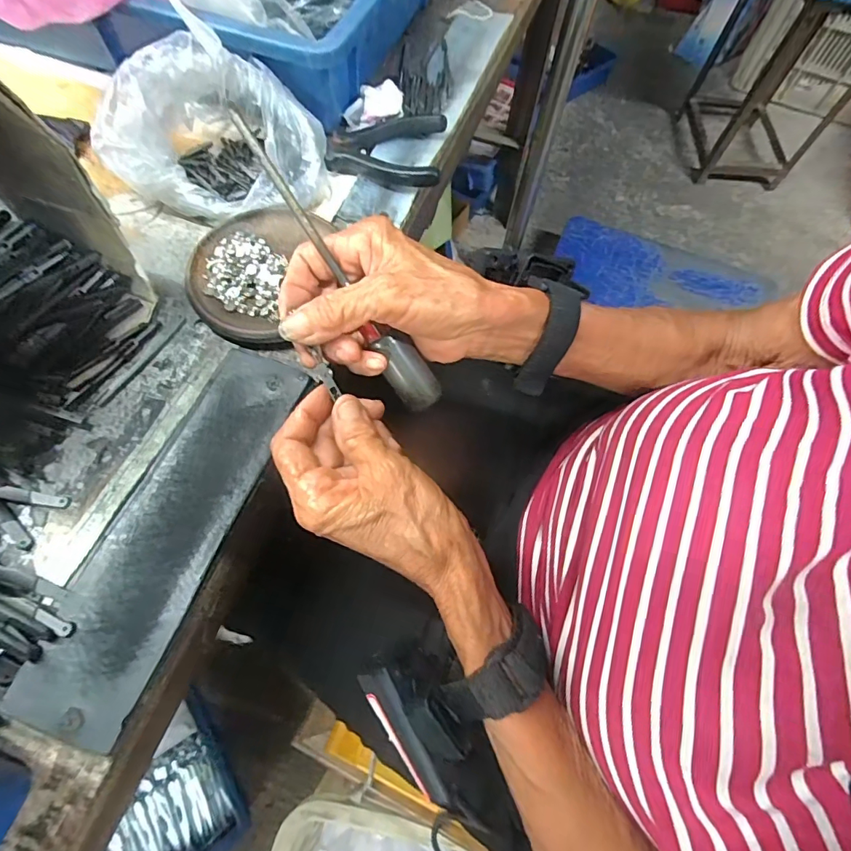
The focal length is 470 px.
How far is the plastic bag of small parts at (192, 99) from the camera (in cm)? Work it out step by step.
Opposite edges: (90, 136), (325, 136)
True span ≈ 17.3 cm
Span in the image = 325 − 90 = 235 px
Distance from the camera = focal length × true span / span in the image = 470 × 17.3 / 235 = 34.6 cm
